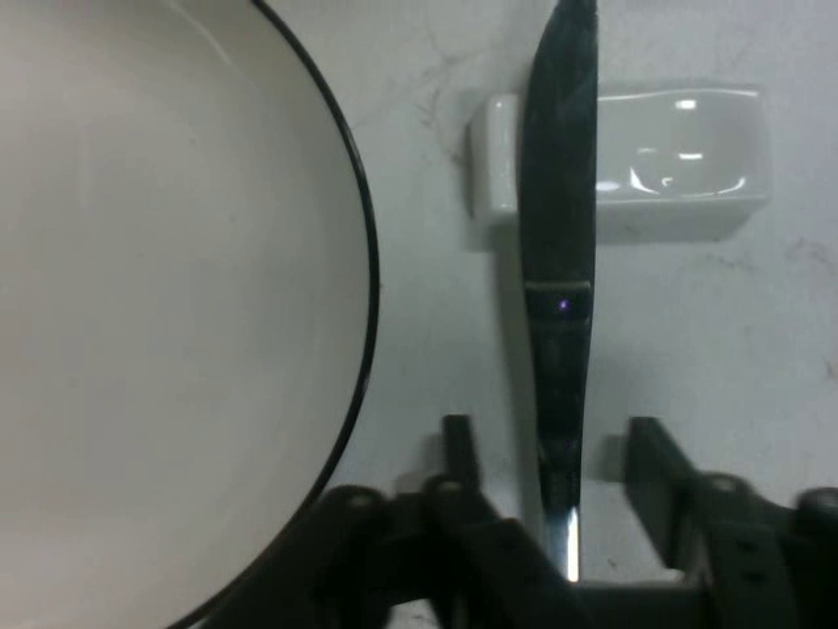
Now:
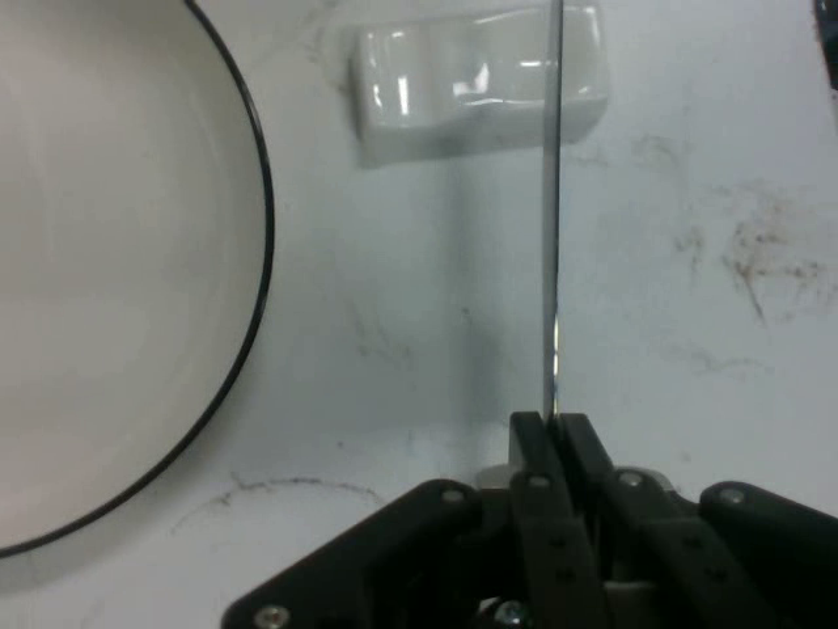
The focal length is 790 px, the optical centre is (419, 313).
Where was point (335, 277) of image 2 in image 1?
[428, 369]
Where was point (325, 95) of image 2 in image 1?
[436, 163]
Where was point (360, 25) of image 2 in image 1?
[486, 91]
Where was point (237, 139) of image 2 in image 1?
[337, 210]
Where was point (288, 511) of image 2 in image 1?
out of view
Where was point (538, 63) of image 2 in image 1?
[689, 151]
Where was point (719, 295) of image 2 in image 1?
out of view
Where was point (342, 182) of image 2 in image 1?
[446, 263]
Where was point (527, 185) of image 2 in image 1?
[657, 284]
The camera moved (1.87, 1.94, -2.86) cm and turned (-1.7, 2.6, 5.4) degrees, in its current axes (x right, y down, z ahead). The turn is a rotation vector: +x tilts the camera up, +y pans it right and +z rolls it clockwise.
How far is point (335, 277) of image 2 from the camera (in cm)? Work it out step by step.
Same point in image 1: (428, 369)
Lens distortion: small
With the camera's turn undone = (428, 369) rotated by (1.7, -2.6, -5.4) degrees = (396, 346)
Shift in y = 346 - 277 = 69 px
Pixels from centre = 346 - 313 = 33 px
Depth = (focal length * move down - pixels from centre * move ahead) / shift = (790 * 1.94 - 33 * (-2.86)) / 69 = (1532.6 - (-94.38)) / 69 = 1626.98 / 69 = 23.6 cm
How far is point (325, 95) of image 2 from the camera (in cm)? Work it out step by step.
Same point in image 1: (436, 163)
Lens distortion: small
With the camera's turn undone = (436, 163) rotated by (1.7, -2.6, -5.4) degrees = (385, 139)
Shift in x = 385 - 325 = 60 px
Pixels from centre = 385 - 419 = -34 px
Depth = (focal length * move right - pixels from centre * move ahead) / shift = (790 * 1.87 - (-34) * (-2.86)) / 60 = (1477.3 - 97.24) / 60 = 1380.06 / 60 = 23.0 cm
